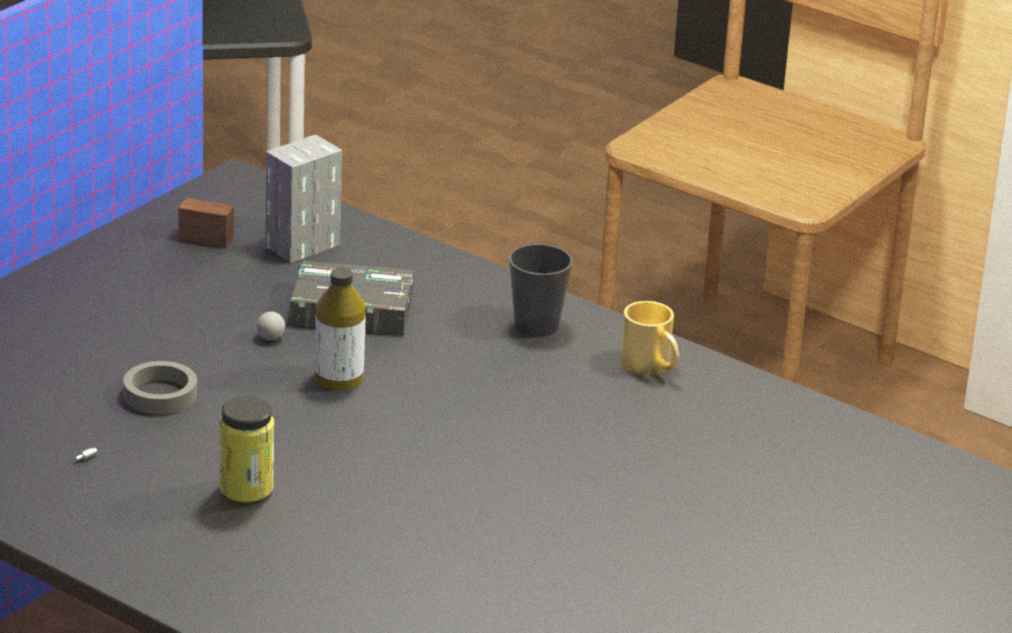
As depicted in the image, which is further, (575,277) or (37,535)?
(575,277)

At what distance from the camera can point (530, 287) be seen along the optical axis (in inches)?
165.80

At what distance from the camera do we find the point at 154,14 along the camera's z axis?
14.880 ft

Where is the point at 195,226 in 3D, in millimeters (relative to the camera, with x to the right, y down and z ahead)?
(-457, -132, 4437)

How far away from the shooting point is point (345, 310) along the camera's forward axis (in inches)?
159.63

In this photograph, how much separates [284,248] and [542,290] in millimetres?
431

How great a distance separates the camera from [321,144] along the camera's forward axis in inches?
173.15

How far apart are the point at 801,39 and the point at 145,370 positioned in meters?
1.821

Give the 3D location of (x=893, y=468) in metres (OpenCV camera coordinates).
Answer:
(0.515, 0.201, 4.006)

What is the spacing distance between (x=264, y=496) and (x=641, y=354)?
0.609m

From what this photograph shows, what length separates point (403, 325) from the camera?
423.9cm

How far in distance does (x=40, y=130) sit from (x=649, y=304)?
3.085ft

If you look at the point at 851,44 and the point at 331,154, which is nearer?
the point at 331,154

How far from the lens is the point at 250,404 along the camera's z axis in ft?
12.569

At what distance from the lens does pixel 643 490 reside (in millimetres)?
3931

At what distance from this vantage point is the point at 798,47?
18.017 ft

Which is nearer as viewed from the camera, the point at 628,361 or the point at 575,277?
the point at 628,361

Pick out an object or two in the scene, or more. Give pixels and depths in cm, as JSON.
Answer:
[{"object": "box", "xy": [369, 283], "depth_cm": 428.7}, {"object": "bottle", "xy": [340, 334], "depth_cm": 406.6}]
